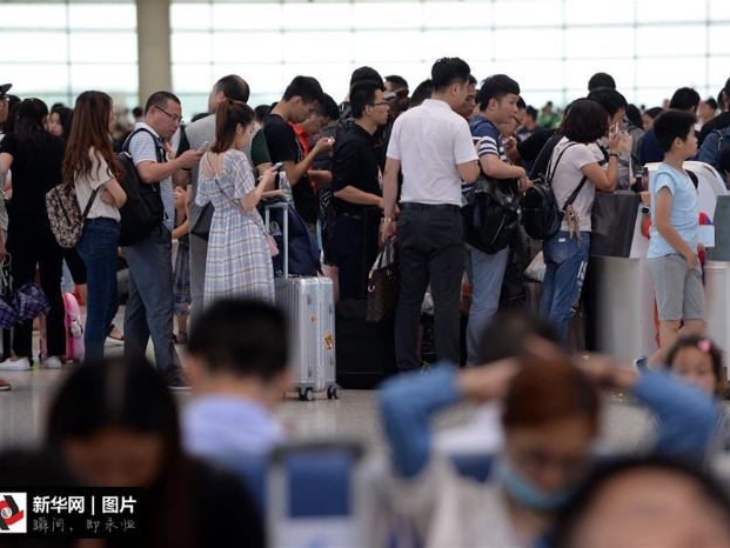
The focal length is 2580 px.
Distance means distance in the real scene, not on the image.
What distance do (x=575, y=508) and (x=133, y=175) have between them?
12108 mm

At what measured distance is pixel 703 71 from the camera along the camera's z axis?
176ft

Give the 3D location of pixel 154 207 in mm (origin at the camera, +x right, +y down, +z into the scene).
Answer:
(-1223, -386, 14994)

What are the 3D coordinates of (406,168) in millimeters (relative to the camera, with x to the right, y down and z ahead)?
(231, -592, 14498)

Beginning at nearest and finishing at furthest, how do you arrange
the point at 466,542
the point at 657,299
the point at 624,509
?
the point at 624,509
the point at 466,542
the point at 657,299

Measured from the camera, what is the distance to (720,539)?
293cm

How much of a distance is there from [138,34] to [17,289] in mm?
37139

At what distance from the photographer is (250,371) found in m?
4.59

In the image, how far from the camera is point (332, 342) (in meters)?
14.7

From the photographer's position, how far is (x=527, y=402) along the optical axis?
12.1 feet

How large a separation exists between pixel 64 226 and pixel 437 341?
2279 millimetres

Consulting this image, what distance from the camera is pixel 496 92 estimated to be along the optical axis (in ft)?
51.1

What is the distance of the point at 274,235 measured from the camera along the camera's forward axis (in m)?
15.2

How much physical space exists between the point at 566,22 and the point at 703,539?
51498 mm

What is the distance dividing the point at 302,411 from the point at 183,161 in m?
1.60

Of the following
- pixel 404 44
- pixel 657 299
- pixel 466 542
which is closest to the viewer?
pixel 466 542

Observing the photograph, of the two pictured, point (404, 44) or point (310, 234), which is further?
point (404, 44)

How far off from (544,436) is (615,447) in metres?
0.51

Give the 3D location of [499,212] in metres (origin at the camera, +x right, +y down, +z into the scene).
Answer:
(0.78, -0.36, 14.93)

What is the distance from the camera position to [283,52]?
179 ft

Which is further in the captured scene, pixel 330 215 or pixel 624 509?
pixel 330 215

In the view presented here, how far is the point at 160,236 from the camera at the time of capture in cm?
1527

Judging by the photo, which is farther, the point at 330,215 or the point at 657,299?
the point at 330,215
